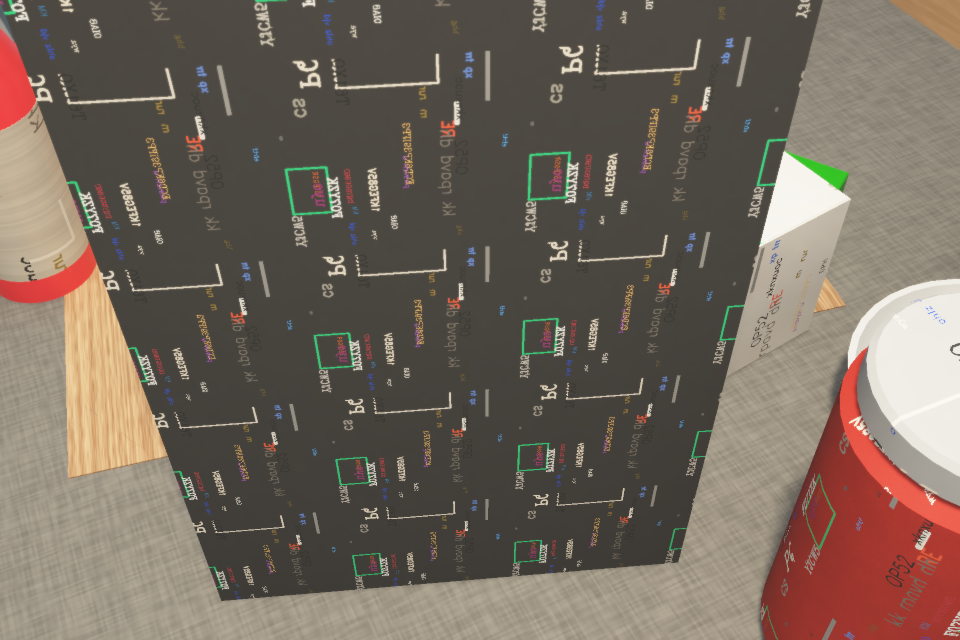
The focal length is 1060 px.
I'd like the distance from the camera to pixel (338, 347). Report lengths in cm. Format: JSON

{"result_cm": 31.5}

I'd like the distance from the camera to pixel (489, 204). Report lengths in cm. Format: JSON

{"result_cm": 28.0}

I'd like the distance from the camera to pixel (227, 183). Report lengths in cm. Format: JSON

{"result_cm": 26.7}

